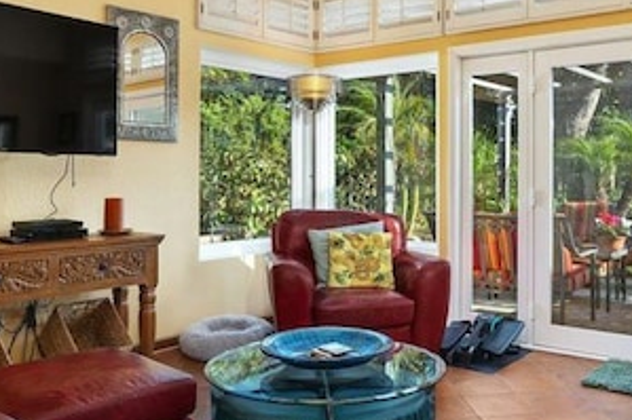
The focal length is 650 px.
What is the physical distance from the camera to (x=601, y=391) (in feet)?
11.2

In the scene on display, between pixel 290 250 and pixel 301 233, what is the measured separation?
127mm

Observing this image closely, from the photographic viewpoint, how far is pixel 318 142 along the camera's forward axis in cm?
530

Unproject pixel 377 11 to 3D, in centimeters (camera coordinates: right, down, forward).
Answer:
(47, -150, 486)

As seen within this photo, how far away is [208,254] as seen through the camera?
4.61 meters

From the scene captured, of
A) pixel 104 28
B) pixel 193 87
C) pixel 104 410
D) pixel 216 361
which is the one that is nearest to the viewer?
pixel 104 410

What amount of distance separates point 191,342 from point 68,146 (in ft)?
4.44

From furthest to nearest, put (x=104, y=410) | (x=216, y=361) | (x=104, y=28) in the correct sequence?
(x=104, y=28) > (x=216, y=361) > (x=104, y=410)

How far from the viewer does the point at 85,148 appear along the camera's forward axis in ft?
11.7

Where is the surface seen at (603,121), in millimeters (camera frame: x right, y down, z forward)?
(1795, -555, 3938)

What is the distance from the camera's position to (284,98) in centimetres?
513

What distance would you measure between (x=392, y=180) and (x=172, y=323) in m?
1.97

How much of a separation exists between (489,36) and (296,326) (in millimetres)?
2330

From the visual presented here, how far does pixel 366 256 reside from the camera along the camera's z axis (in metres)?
3.95

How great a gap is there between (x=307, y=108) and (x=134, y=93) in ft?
4.56

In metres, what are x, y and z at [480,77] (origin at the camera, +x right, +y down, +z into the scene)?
(1.16, -0.94, 4.48)

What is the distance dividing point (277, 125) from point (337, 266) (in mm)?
1592

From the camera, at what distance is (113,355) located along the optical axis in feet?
8.46

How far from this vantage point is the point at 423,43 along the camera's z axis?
15.2 ft

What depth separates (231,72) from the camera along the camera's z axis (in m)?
4.76

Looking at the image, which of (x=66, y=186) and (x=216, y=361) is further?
(x=66, y=186)

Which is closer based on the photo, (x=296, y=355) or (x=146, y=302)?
(x=296, y=355)

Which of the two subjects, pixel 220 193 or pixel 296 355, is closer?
pixel 296 355
